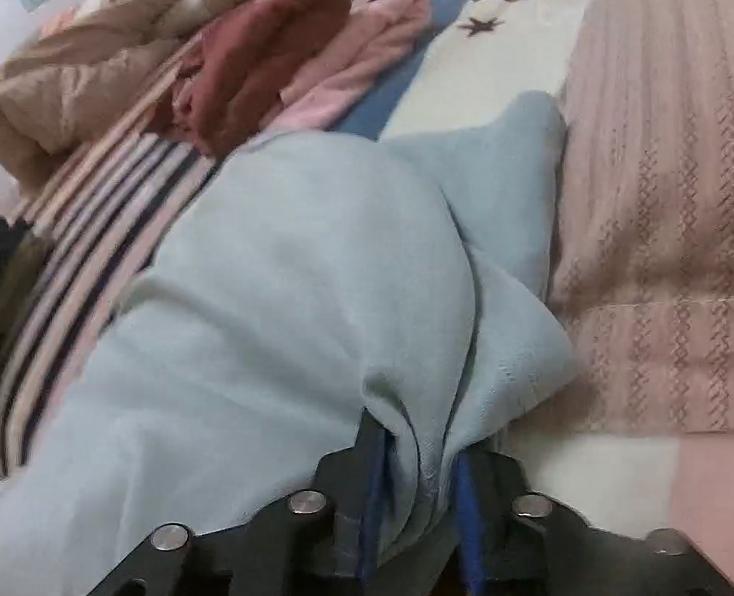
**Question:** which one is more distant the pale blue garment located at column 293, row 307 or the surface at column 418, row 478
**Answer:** The pale blue garment located at column 293, row 307.

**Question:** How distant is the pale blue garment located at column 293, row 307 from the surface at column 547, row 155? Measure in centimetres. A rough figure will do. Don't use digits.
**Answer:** Nine centimetres.

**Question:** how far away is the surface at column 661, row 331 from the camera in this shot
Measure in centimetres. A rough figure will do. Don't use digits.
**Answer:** Eleven centimetres.

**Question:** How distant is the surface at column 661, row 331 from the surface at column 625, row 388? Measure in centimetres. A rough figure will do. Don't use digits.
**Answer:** Two centimetres.

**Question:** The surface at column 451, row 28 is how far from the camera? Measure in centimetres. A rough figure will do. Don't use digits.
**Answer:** Thirty-two centimetres.

